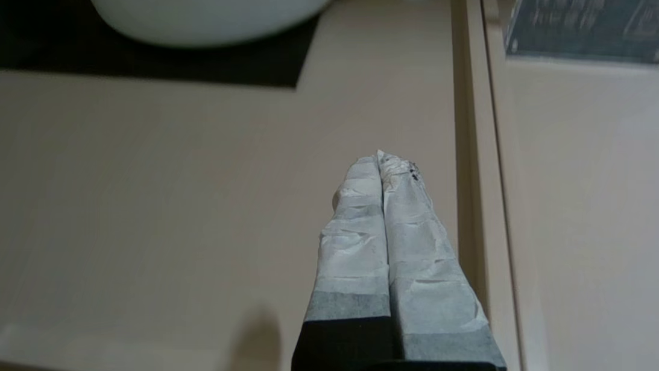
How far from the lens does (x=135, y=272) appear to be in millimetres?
283

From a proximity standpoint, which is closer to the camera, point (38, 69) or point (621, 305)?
point (621, 305)

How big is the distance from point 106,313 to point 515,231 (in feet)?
0.915

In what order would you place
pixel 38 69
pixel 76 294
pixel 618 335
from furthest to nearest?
pixel 38 69, pixel 76 294, pixel 618 335

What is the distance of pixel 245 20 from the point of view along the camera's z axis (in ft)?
1.340

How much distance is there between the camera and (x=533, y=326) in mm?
212

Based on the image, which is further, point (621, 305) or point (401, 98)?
point (401, 98)

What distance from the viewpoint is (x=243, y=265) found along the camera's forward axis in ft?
0.920

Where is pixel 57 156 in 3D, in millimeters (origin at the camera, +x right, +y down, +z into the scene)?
(-241, -26, 353)

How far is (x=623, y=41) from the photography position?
0.362m

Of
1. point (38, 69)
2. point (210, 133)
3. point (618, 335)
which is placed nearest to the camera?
point (618, 335)

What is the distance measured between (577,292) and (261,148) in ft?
0.870

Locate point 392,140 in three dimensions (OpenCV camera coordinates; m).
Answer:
(0.056, -0.040, 0.338)

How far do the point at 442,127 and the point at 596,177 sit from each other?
130mm

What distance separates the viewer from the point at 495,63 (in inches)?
14.07

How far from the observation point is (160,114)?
0.378 meters

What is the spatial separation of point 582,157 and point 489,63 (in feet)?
0.392

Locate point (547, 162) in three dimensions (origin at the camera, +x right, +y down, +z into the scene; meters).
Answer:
(0.182, -0.019, 0.314)

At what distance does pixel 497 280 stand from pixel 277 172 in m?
0.187

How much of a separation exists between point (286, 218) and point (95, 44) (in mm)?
336

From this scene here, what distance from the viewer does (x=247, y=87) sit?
39.3 cm

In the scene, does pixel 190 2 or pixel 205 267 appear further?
pixel 190 2

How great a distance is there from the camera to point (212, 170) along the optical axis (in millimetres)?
334
